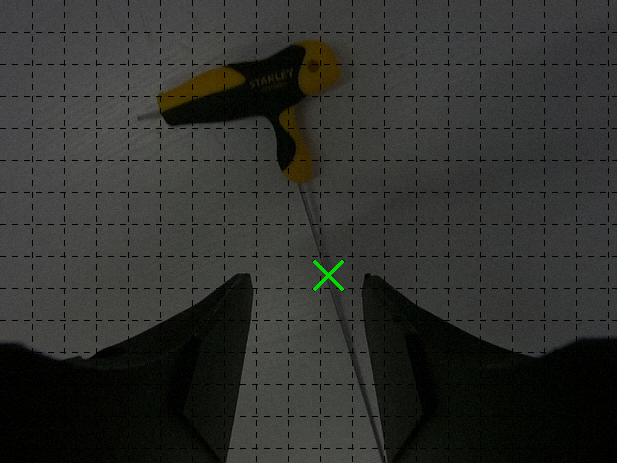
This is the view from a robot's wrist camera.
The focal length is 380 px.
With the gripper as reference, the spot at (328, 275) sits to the right.
